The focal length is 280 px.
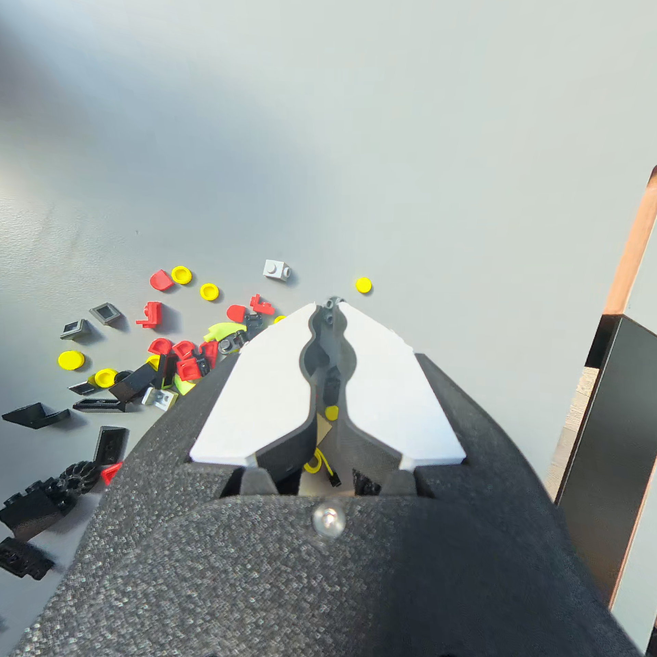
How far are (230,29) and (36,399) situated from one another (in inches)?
7.31

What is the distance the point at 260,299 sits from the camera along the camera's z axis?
5.42 inches

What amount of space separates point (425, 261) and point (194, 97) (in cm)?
14.0

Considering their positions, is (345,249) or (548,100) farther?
(548,100)

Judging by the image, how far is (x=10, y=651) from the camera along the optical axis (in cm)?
11.7

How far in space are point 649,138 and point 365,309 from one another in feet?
0.859

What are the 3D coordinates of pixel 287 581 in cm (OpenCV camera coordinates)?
(-0.6, 3.9, 4.2)

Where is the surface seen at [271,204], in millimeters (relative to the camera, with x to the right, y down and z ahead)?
(-28, -62, 137)

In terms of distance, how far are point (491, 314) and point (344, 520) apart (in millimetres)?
168

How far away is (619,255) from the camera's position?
204 millimetres

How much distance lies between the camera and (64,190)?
11.5 cm

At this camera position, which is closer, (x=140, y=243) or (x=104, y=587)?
(x=104, y=587)

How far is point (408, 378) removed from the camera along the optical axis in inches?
3.33

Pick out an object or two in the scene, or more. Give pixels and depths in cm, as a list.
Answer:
- dark bench (611, 444): 21.2 cm
- yellow round tile (363, 285): 14.9 cm
- light grey brick (276, 269): 13.4 cm

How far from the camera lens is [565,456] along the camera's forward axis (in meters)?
0.203

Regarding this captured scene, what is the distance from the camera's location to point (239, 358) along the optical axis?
91mm

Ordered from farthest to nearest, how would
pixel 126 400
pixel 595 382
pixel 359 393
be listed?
pixel 595 382 → pixel 126 400 → pixel 359 393

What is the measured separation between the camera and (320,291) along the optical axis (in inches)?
5.76
